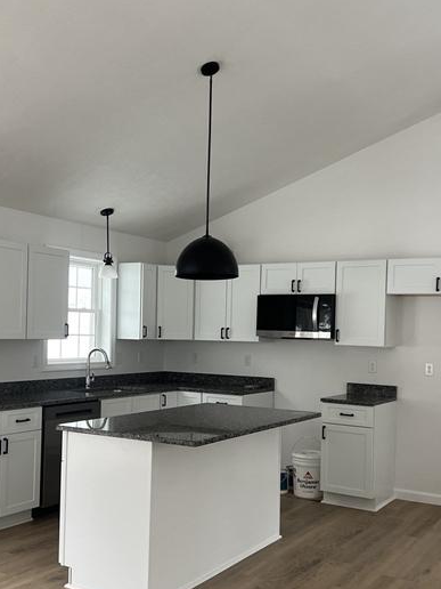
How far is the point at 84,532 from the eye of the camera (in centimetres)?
378

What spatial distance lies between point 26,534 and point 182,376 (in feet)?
9.68

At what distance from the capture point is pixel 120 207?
6220 mm

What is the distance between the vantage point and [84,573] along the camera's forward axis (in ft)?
12.3

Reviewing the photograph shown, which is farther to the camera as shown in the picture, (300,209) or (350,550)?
(300,209)

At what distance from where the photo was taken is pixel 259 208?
6.97 metres

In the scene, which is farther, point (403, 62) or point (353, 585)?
point (403, 62)

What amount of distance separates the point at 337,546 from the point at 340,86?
326cm

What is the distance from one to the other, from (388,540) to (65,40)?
3876 millimetres

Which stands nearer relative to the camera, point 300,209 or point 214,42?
point 214,42

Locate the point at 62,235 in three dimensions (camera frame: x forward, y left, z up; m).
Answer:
(6.18, 1.42, 0.53)

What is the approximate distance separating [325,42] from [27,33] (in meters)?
1.88

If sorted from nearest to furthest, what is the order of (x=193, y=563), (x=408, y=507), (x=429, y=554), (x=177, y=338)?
1. (x=193, y=563)
2. (x=429, y=554)
3. (x=408, y=507)
4. (x=177, y=338)

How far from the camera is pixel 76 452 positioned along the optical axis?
12.6 ft

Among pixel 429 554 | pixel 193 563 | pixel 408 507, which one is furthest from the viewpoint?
pixel 408 507

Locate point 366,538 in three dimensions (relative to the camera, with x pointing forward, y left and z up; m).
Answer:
(4.89, -1.05, -1.76)

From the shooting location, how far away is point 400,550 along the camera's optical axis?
15.2 ft

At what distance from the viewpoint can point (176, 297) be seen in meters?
6.99

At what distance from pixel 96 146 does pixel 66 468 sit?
7.62 feet

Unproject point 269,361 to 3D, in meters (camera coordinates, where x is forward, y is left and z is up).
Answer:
(6.87, -0.49, -0.67)

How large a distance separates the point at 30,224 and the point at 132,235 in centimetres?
144

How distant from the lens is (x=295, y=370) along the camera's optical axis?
22.0 feet

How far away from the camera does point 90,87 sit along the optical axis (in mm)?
4189
